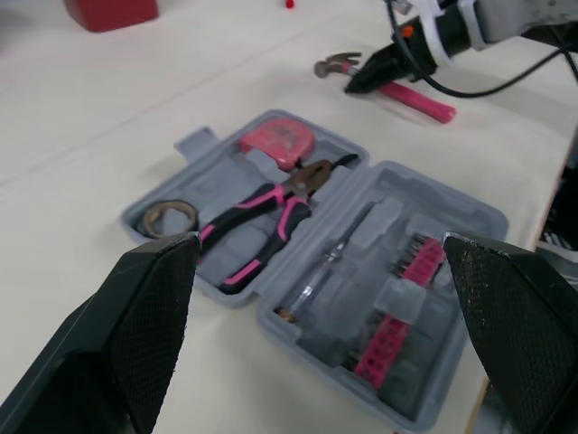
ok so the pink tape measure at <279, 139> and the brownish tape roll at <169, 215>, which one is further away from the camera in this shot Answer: The pink tape measure
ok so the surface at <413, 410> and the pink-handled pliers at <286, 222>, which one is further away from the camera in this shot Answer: The pink-handled pliers at <286, 222>
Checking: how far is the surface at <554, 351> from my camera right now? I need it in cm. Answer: About 6.1 cm
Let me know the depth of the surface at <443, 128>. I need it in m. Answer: About 0.409 m
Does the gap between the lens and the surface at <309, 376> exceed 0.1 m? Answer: Yes
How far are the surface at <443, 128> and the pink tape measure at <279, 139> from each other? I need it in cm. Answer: About 20.3 cm
